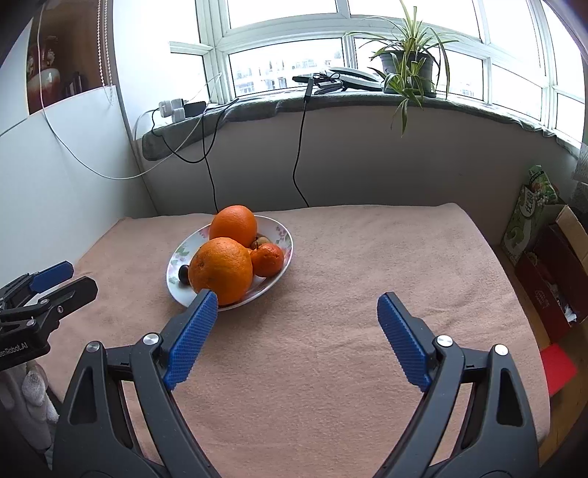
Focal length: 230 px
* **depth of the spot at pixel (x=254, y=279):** 10.6 inches
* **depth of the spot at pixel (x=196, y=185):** 22.0 inches
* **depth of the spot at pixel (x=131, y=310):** 10.0 inches
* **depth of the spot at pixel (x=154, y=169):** 22.0 inches
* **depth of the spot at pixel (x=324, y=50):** 35.8 inches
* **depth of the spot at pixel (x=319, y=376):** 6.8 inches
